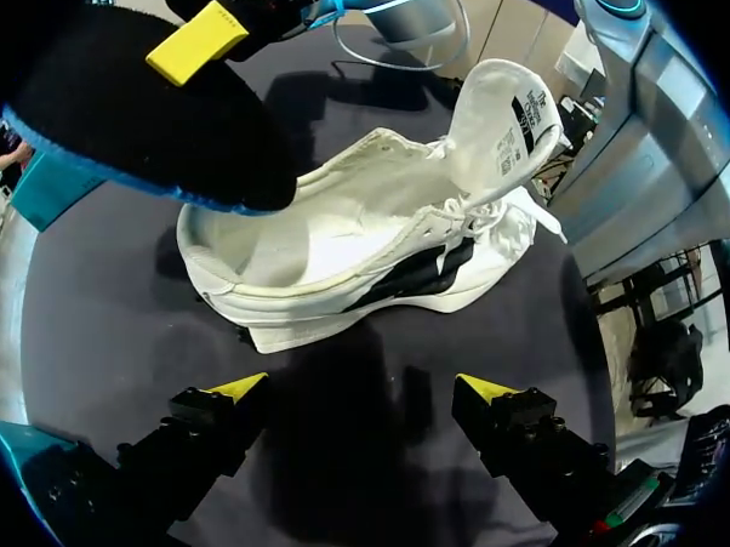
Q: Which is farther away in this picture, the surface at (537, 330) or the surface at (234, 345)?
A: I'd go with the surface at (537, 330).
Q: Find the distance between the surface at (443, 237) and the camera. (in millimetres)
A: Estimated at 124 mm.
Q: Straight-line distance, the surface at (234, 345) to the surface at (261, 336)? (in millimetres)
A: It comes to 39 mm.
